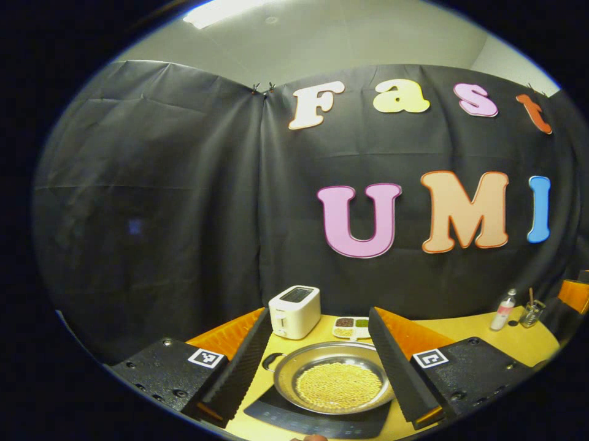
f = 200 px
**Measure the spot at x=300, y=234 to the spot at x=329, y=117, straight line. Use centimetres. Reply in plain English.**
~58.9 centimeters

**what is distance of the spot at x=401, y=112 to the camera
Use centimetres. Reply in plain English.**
It's 60.2 centimeters away.

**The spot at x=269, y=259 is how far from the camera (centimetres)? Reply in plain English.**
Somewhere near 82.0 centimeters.

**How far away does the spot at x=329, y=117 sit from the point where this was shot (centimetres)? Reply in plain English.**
Looks like 74.5 centimeters.

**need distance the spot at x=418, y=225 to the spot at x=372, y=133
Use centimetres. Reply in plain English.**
Roughly 43.7 centimeters in a straight line.

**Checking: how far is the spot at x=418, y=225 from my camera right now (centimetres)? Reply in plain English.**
It's 55.0 centimeters away.

